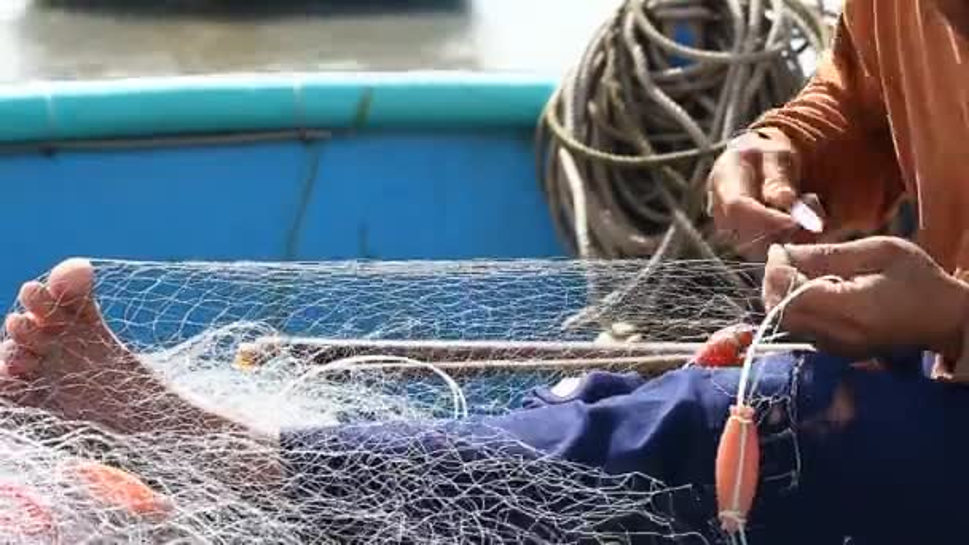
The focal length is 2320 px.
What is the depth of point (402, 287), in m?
2.533
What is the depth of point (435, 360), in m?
2.596
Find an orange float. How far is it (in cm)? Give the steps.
Pixel: (737, 469)
Opposite edges: (732, 533), (743, 405)
Span in pixels = sqrt((743 - 732)**2 + (533 - 405)**2) = 128 px
Physical span ~ 11.0 cm
Distance = focal length * physical span / span in pixels = 2320 * 11.0 / 128 = 199.4 cm
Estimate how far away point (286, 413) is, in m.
2.299
